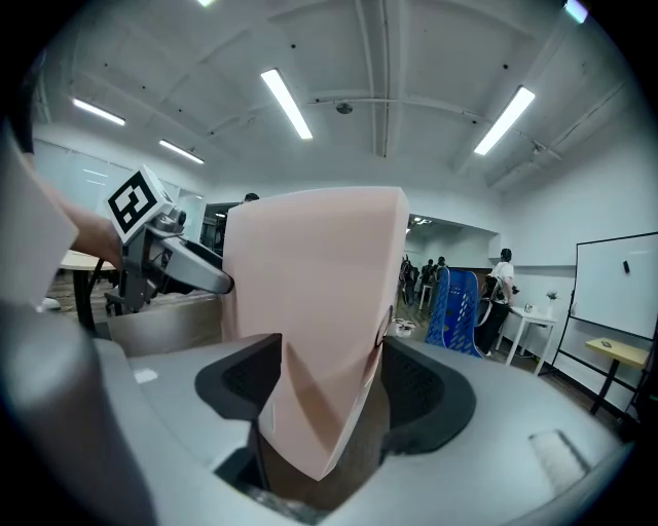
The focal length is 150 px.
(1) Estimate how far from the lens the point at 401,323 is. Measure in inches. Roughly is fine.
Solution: Looks like 22 in.
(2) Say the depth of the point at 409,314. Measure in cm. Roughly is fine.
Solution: Around 325 cm.
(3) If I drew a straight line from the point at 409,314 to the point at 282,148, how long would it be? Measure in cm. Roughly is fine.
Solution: Straight line: 518 cm.
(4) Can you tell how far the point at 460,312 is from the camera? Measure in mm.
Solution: It's roughly 376 mm from the lens.
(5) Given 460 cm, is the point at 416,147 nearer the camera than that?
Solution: yes
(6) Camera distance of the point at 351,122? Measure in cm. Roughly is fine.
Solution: It's 228 cm away.
